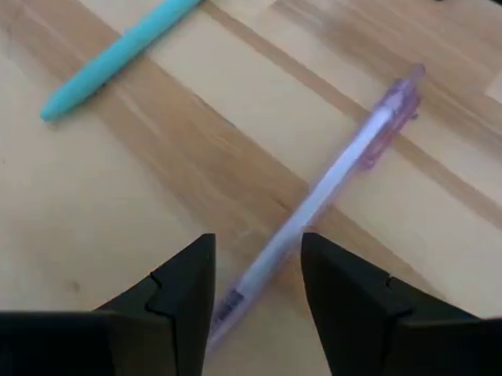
- Between the teal pen near (x=118, y=56) and the purple pen near (x=354, y=157), which has the smaller pixel column number, counting from the image's left edge: the purple pen near (x=354, y=157) or the teal pen near (x=118, y=56)?
- The teal pen
- If someone behind the camera can't find the teal pen near (x=118, y=56), should I say check to the right or left of the purple pen near (x=354, y=157)?
- Left
- Sweeping upward from the bottom border of the picture, would the teal pen near (x=118, y=56) be reached after the purple pen near (x=354, y=157)?
- Yes
- Turn the image upside down: which of the purple pen near (x=354, y=157) or the teal pen near (x=118, y=56) would now appear higher?
- The purple pen
